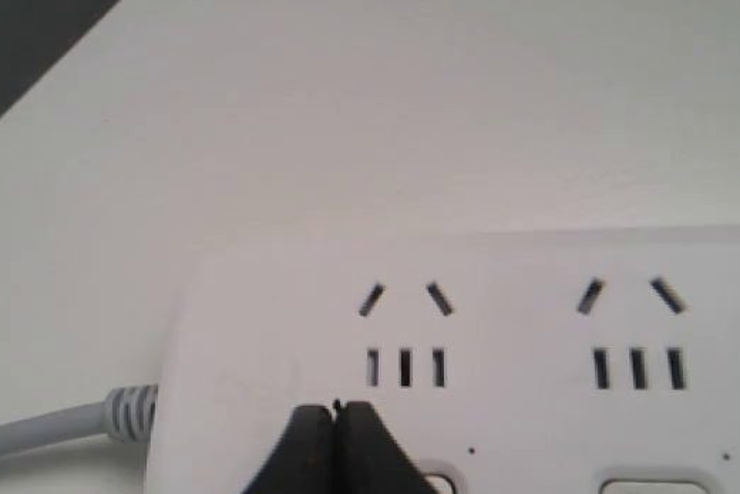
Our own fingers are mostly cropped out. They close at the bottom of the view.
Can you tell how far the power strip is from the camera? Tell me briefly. Somewhere near 12.7 cm.
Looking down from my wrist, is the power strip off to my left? No.
